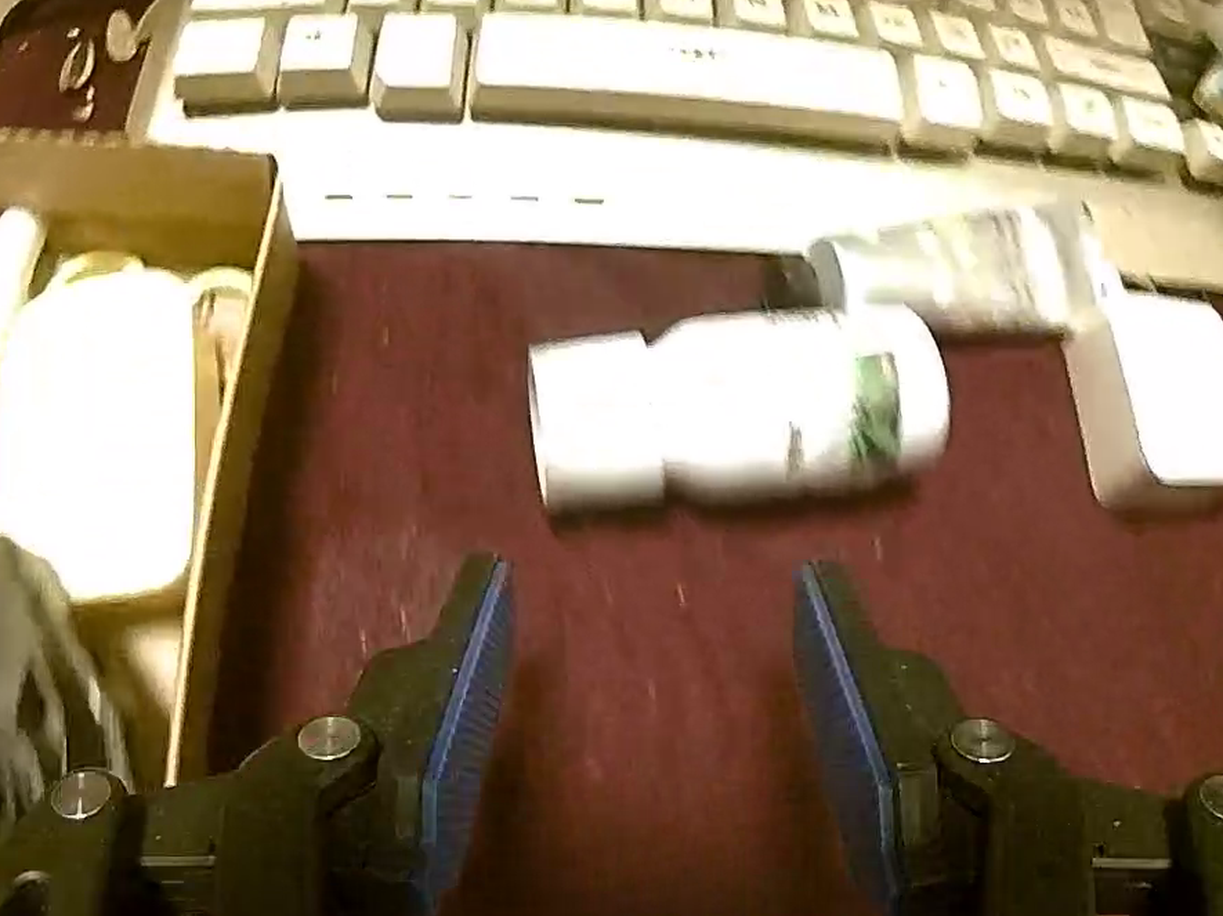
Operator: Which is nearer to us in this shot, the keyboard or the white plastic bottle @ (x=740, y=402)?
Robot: Pretty sure it's the white plastic bottle.
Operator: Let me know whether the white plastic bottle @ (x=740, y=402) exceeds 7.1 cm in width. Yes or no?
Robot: no
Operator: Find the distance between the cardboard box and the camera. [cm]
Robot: I'd say 15.6 cm.
